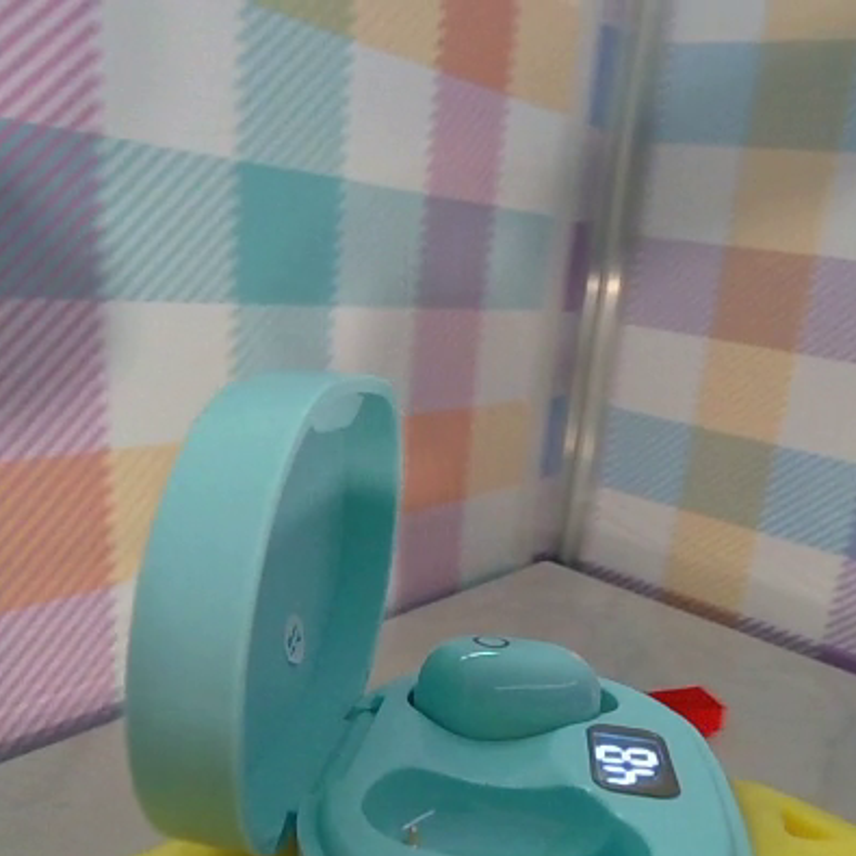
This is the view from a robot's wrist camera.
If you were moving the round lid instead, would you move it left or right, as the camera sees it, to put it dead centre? right
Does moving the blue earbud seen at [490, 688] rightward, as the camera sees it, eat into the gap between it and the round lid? no
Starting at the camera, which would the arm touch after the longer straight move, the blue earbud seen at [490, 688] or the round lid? the blue earbud
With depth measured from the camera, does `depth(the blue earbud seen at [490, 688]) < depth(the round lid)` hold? no
